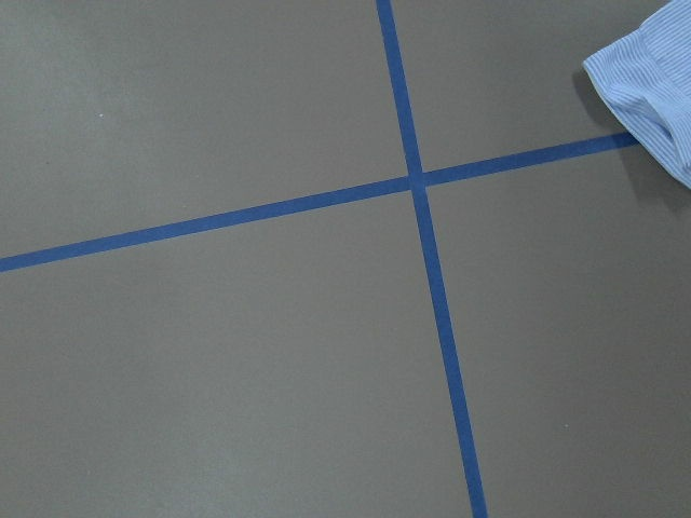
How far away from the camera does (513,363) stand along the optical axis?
0.34 m

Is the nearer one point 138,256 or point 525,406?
point 525,406

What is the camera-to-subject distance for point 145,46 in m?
0.36

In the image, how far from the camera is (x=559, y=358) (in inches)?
13.32

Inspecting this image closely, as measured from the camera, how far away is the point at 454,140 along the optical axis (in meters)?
0.34

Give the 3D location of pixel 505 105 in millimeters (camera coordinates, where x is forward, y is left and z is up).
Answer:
(341, -108, 107)

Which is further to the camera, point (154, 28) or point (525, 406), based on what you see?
point (154, 28)

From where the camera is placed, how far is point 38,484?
37.5cm

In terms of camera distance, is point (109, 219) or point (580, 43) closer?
point (580, 43)

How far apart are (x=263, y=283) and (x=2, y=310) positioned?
0.20m

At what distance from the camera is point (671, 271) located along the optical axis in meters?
0.33

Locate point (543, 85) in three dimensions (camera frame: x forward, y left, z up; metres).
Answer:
(0.338, -0.133, 0.119)

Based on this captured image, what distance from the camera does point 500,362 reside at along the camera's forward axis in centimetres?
34.2

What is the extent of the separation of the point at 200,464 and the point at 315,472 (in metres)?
0.08

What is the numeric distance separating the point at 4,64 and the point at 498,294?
0.40m

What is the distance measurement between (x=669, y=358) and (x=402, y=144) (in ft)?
0.75

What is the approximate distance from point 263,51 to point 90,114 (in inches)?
5.41

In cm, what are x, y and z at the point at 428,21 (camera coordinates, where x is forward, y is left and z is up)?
(34.6, -5.6, 16.6)

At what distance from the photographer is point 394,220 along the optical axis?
0.35 metres

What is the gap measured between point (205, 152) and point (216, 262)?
8.0 cm

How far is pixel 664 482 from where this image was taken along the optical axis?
1.088ft
